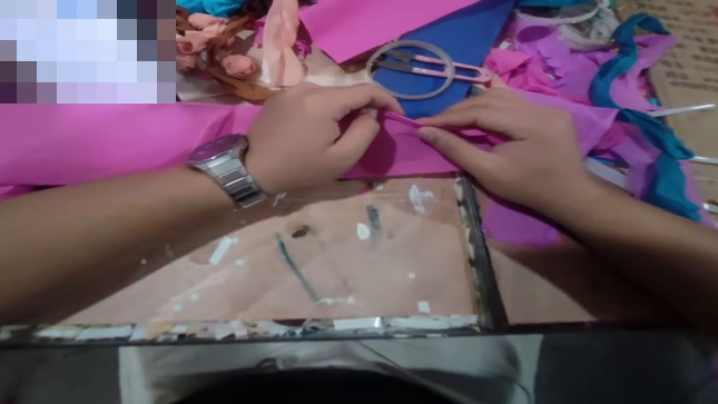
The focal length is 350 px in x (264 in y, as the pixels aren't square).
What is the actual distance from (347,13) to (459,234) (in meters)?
0.291

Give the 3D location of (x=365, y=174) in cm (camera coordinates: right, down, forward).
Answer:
(0.6, -3.2, 30.2)

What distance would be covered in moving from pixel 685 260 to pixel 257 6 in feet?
1.488

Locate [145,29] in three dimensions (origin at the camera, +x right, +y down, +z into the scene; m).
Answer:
(-0.165, -0.173, 0.225)

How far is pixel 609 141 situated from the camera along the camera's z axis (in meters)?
0.315

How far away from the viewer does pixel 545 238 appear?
1.044ft

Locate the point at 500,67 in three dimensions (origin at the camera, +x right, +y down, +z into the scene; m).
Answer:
(0.141, -0.174, 0.324)

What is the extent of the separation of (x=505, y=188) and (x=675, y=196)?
0.144 m

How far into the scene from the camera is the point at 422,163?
29.1 cm

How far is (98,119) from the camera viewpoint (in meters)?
0.224

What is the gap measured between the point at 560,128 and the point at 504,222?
0.123 metres

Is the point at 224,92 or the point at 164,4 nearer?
the point at 164,4

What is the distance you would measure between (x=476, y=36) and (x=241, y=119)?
0.869 feet

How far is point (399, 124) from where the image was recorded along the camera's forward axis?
27.2 centimetres

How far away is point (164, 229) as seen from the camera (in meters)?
0.226

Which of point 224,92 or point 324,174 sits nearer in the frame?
point 324,174

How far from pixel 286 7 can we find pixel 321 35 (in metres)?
0.048

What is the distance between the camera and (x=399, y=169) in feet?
0.977

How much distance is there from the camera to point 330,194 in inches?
11.91

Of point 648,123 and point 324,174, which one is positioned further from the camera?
point 648,123

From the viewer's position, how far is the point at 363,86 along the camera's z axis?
227 mm
